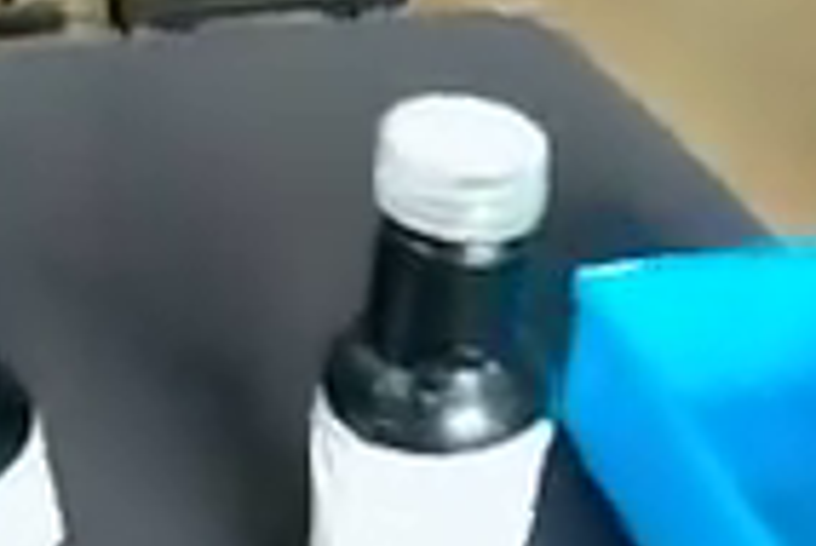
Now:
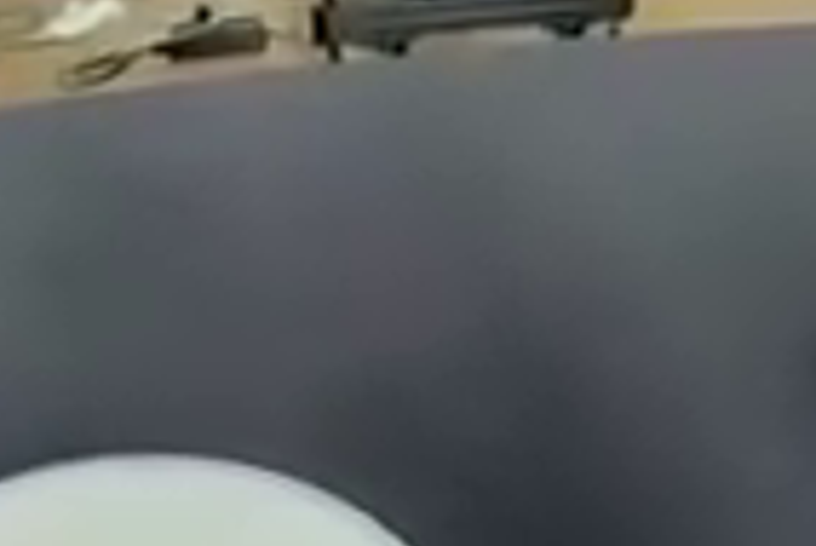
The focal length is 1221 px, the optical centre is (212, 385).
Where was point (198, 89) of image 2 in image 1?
[2, 63]
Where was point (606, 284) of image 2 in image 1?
[256, 194]
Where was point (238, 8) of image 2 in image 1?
out of view
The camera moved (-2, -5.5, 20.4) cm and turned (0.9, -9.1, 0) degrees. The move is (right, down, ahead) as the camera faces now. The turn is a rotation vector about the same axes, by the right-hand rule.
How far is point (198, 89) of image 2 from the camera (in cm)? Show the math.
In image 1: (2, 63)
Lens distortion: too large to triangulate
Depth ≈ 60.8 cm
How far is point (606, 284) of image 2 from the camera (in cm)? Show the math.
In image 1: (256, 194)
Lens distortion: too large to triangulate
Depth ≈ 43.6 cm
